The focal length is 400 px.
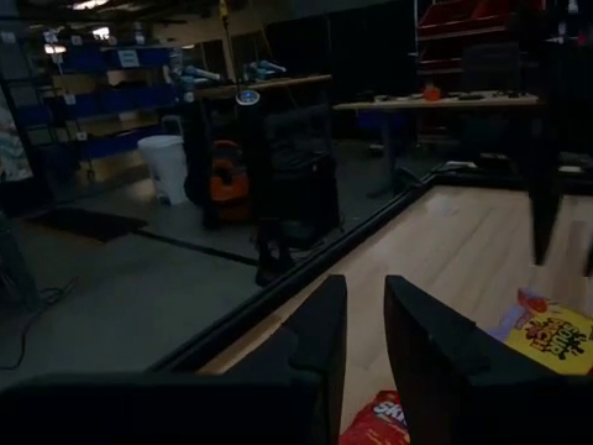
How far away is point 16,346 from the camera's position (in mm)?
2020

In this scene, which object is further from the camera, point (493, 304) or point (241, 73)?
point (241, 73)

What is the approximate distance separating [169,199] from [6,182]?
184.5 centimetres

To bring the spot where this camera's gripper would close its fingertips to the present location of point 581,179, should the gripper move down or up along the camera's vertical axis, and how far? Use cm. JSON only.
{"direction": "up", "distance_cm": 9.2}

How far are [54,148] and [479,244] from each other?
521.4 cm

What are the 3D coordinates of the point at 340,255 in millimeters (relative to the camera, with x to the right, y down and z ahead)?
(59, 44, 530)

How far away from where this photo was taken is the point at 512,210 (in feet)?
1.942

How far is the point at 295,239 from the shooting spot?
2.630m

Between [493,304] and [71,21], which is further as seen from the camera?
[71,21]

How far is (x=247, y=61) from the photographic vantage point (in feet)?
16.494

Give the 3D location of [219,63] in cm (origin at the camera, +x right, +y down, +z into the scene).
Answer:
(-94.7, -197.6, 510.1)

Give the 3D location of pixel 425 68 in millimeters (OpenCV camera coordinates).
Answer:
(1263, -1501, 3807)

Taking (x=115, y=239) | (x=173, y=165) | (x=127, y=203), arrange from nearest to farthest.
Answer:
(x=115, y=239) → (x=173, y=165) → (x=127, y=203)

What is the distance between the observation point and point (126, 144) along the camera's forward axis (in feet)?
16.845

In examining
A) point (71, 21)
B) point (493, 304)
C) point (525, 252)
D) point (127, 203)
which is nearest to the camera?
point (493, 304)

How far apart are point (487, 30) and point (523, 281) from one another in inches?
146.50

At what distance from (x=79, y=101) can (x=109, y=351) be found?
388.9 centimetres

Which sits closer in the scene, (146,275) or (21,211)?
(146,275)

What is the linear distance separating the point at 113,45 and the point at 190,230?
9.803ft

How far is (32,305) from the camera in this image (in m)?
2.402

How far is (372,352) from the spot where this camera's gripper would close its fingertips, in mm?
261

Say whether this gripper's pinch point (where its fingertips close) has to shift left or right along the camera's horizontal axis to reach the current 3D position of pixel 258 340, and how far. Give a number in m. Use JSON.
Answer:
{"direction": "left", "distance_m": 0.056}

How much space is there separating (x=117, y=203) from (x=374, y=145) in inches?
115.57

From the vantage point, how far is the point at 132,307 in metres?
2.248

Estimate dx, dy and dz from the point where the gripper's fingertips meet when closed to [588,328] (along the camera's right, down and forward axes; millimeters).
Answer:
(212, 64, 187)

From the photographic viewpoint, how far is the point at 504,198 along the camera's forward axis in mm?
647

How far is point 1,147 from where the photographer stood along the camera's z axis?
438.0cm
